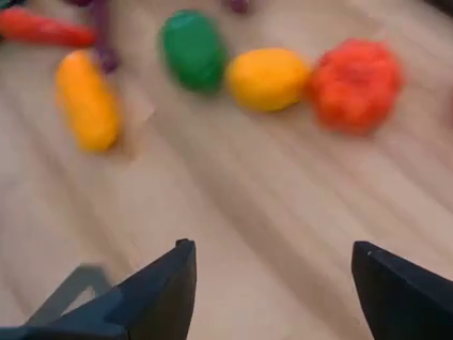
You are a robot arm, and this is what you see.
### If this photo were mirrored top-to-bottom, would the green fruit at column 191, row 48 appear on the left or right of the lemon?
Left

### Shove the green fruit at column 191, row 48 toward the lemon: does it go right or left in this picture?
Right

